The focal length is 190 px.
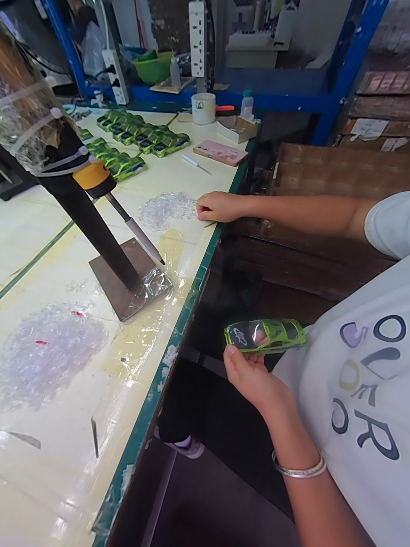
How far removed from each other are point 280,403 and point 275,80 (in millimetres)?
1222

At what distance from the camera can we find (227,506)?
0.773m

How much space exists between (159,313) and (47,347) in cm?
16.6

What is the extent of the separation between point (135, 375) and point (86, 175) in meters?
0.250

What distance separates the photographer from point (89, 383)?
0.257 metres

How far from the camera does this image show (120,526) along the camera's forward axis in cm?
64.6

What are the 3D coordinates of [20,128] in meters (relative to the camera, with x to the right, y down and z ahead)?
(-0.120, -0.094, 0.117)

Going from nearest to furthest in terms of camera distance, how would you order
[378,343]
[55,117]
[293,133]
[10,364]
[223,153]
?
[55,117] < [378,343] < [10,364] < [223,153] < [293,133]

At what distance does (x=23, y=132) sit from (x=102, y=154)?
0.521 m

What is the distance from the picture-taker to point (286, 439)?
23.0cm

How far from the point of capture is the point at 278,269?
63.7cm

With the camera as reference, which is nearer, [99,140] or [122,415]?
[122,415]

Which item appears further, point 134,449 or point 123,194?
point 123,194

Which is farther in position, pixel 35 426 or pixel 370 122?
pixel 370 122

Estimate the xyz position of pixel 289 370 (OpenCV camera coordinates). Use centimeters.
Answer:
(16.6, 19.0, 38.0)

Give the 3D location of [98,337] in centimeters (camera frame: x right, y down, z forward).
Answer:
(-16.5, 9.8, 28.7)

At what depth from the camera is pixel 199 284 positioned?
1.112 feet

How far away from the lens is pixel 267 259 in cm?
62.3

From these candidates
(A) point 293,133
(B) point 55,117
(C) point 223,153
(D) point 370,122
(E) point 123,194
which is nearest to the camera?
(B) point 55,117

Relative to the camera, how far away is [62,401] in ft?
0.808

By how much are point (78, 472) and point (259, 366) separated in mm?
259

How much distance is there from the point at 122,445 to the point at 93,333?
148mm

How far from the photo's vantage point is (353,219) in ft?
1.129
